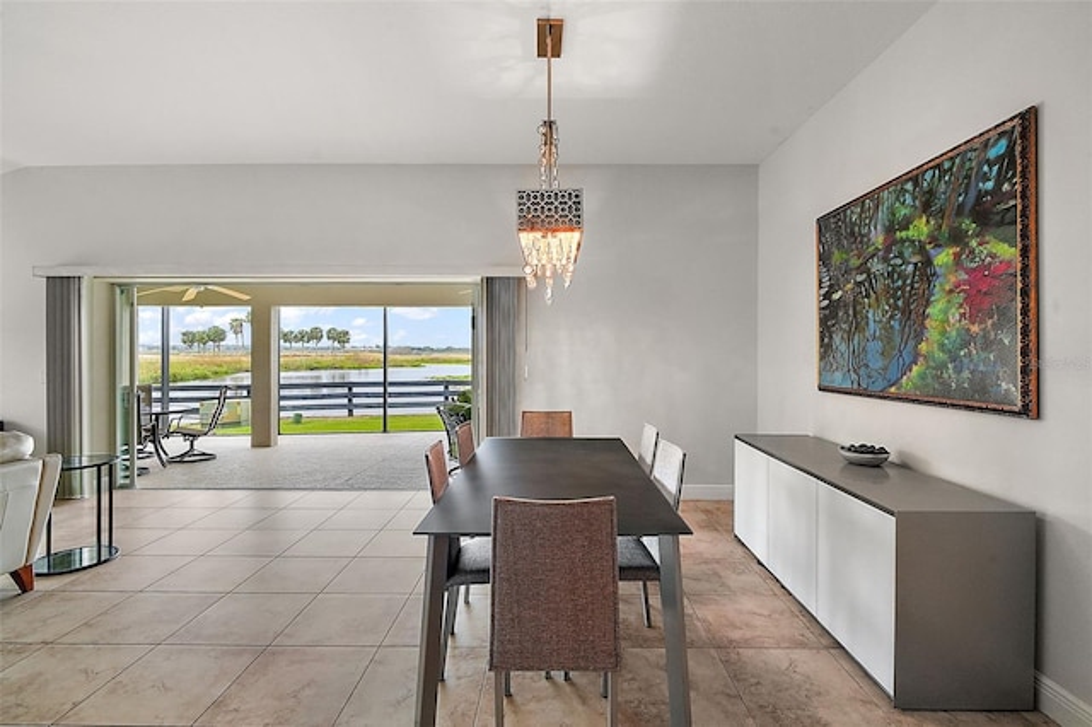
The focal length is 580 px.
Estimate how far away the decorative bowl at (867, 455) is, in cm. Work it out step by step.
Endpoints: (838, 450), (890, 457)
True size ~ 26.6 cm
Size in the image = sqrt((890 - 838)**2 + (457 - 450)**2) = 52 px
Depth = focal length * true size / size in the image = 580 * 26.6 / 52 = 296.7 cm
